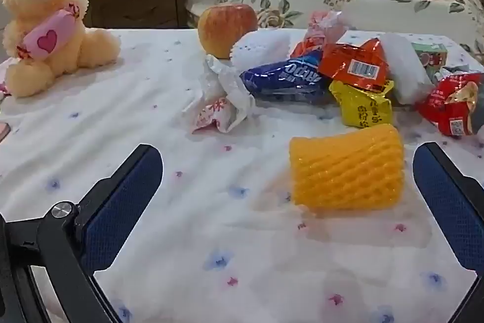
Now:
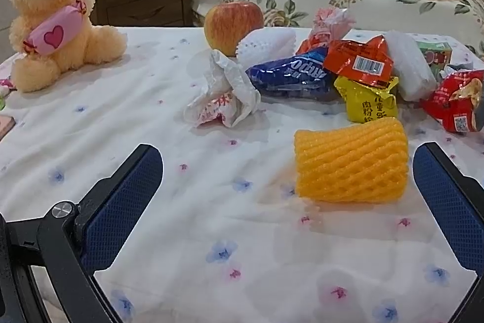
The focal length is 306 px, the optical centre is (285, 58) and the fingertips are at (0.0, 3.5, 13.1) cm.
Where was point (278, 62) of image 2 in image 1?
[273, 65]
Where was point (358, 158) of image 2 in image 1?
[353, 166]
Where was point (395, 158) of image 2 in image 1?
[391, 165]
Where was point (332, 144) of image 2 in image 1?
[328, 151]
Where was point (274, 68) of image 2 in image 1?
[269, 72]
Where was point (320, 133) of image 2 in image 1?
[315, 140]
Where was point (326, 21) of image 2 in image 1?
[320, 23]
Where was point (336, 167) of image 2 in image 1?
[332, 175]
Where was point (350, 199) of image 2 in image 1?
[346, 206]
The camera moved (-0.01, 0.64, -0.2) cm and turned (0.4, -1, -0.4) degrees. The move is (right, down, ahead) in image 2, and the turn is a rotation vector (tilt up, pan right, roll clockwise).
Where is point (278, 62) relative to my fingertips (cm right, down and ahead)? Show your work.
In image 1: (273, 65)
Lens distortion: small
Without the rotation = (273, 65) rotated by (-0.4, 1, 0.4) degrees = (278, 67)
Shift in y = 67 - 62 = 5 px, too small to triangulate
Depth by eye ≈ 34.0 cm
Right of the camera = (x - centre x) * depth / focal length = (278 - 285) * 34.0 / 306 = -0.8 cm
Down from the camera = (y - centre y) * depth / focal length = (62 - 58) * 34.0 / 306 = 0.4 cm
Offset = (right, down, depth) - fingertips = (-0.8, 0.4, 34.0) - (0.0, 3.5, 13.1) = (-0.8, -3.1, 20.9) cm
Would the fingertips close on that exact spot? no
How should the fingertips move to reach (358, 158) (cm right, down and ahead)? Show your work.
In image 1: (353, 166)
Lens distortion: too large to triangulate
Depth by eye ≈ 17.9 cm
Right of the camera ≈ 4.5 cm
Down from the camera ≈ 6.3 cm
Offset = (right, down, depth) - fingertips = (4.5, 6.3, 17.9) - (0.0, 3.5, 13.1) = (4.5, 2.8, 4.8) cm
Would the fingertips close on that exact spot? no
